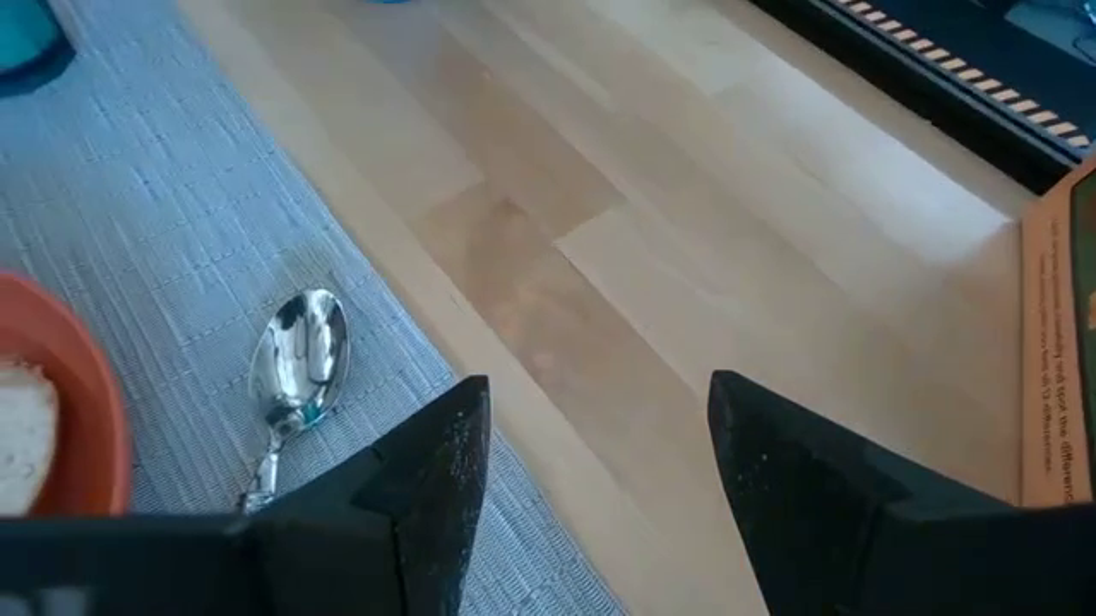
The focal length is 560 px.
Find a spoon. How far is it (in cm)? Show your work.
Position in the image: (288, 385)
Edge pixels: (250, 389), (325, 414)
Size in the image = √((325 - 250)² + (414 - 389)²) = 79 px
Actual size ≈ 3.1 cm
Depth = focal length · actual size / size in the image = 560 · 3.1 / 79 = 22.0 cm
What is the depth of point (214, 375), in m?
0.21
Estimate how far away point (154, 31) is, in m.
0.30
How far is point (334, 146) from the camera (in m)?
0.28
